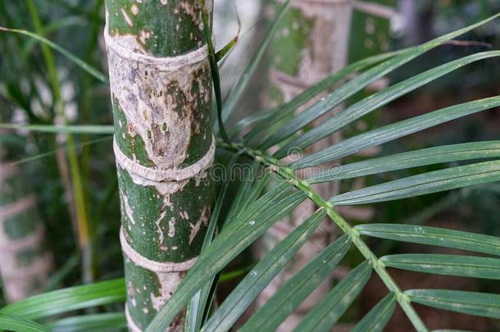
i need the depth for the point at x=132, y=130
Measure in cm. About 50.5 centimetres
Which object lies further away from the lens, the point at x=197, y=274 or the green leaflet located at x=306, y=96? The green leaflet located at x=306, y=96
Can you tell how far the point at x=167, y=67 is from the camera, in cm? About 48.2 centimetres
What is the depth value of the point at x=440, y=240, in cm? About 49.3 centimetres
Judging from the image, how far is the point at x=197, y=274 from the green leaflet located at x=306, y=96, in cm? About 20.2 centimetres
